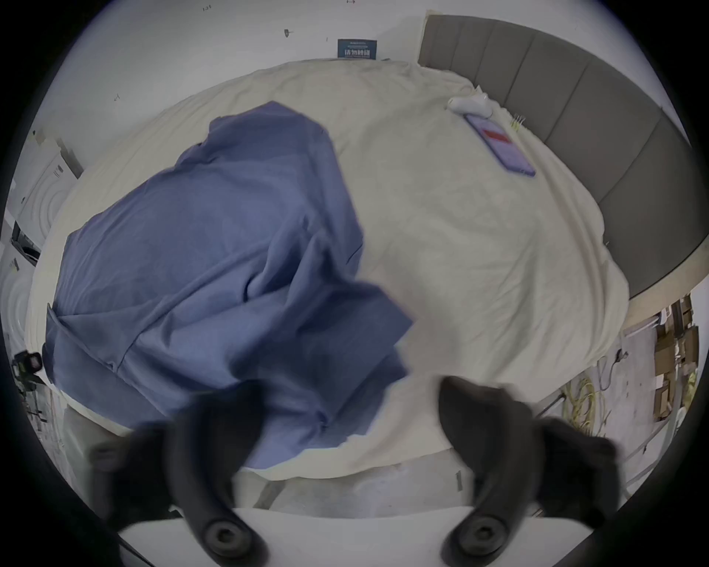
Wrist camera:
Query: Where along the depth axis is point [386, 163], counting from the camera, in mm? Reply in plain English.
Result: The camera is separated from point [386, 163] by 206 millimetres.
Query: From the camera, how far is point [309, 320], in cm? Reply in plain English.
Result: Point [309, 320] lies at roughly 17.9 centimetres from the camera.
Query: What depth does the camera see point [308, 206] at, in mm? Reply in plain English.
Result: The z-distance from the camera to point [308, 206] is 172 millimetres.
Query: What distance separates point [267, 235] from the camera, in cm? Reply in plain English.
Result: Point [267, 235] sits 21.1 centimetres from the camera.
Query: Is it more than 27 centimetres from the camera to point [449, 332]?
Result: Nope
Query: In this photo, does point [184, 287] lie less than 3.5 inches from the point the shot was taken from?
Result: Nope
